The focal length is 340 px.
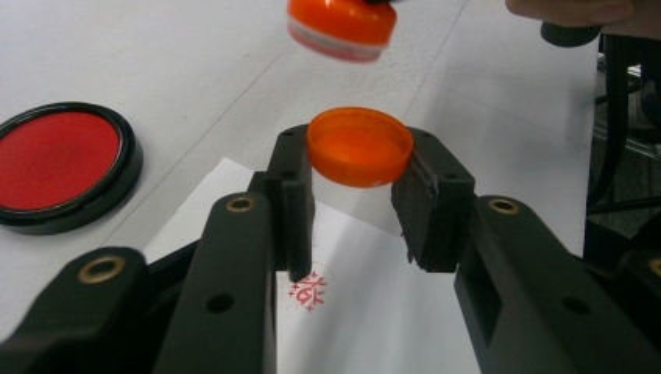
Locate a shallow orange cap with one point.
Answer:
[359, 148]

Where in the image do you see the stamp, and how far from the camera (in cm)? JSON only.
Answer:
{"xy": [340, 25], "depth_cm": 7.4}

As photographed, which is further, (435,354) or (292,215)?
(435,354)

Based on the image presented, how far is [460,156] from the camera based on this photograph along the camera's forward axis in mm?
192

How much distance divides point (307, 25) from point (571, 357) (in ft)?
0.251

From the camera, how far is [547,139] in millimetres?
205

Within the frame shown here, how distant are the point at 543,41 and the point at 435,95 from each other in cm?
12.1

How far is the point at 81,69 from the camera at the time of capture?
0.201m

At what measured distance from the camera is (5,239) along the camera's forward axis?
5.71 inches

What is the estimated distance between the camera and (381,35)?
7.7 cm

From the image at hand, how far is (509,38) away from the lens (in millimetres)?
259

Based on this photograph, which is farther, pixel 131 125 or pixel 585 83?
pixel 585 83

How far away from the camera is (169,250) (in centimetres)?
14.9

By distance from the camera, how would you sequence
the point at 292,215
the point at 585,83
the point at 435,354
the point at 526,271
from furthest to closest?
the point at 585,83 > the point at 435,354 > the point at 292,215 > the point at 526,271

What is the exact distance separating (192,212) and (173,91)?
0.275 ft

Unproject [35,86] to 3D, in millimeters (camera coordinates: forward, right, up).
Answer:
(191, -168, 57)

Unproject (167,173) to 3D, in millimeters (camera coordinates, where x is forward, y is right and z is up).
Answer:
(169, -82, 7)

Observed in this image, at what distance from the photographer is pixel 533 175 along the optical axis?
0.190m

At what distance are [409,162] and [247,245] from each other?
0.054m
